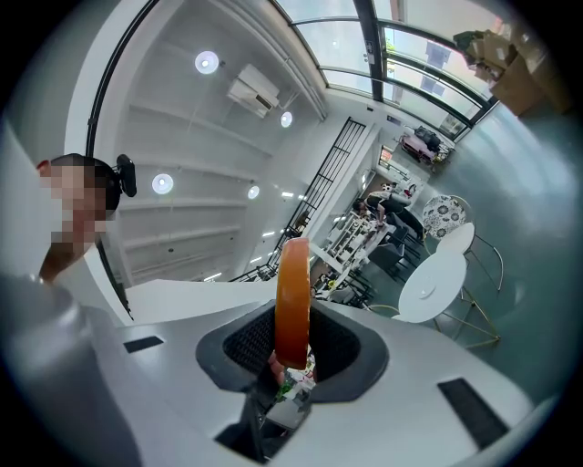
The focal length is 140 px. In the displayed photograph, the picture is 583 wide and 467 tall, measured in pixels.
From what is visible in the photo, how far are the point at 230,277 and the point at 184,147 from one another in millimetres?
7922

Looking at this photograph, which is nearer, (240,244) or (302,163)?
(302,163)

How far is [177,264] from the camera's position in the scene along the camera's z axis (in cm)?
520.0

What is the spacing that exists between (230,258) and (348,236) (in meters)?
6.85

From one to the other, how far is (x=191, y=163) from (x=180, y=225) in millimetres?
2429

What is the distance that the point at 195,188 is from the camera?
13.748ft

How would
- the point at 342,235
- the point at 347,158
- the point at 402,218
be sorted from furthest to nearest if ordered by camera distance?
the point at 342,235 → the point at 347,158 → the point at 402,218

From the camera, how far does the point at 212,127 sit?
10.699 feet

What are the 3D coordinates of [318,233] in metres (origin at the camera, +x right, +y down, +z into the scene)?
(1.119, 0.035, 5.784)

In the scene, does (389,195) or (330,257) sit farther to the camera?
(330,257)

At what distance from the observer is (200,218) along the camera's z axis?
16.692 ft

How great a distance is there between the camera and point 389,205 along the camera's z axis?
7.204ft

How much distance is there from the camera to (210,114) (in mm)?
2965

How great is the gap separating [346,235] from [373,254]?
3.45 m

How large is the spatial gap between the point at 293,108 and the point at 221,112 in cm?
283.1

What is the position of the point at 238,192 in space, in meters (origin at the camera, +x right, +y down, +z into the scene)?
(-2.409, -1.760, 5.818)

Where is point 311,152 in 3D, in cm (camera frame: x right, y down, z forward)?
(80.0, -333.8, 529.9)

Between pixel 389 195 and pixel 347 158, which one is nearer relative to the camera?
pixel 389 195

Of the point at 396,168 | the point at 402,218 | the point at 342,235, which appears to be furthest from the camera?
the point at 396,168

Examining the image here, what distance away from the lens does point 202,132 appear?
3203 millimetres

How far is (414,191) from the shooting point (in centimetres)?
520.9

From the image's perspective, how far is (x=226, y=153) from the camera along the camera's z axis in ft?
14.01

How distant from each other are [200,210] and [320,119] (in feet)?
20.25
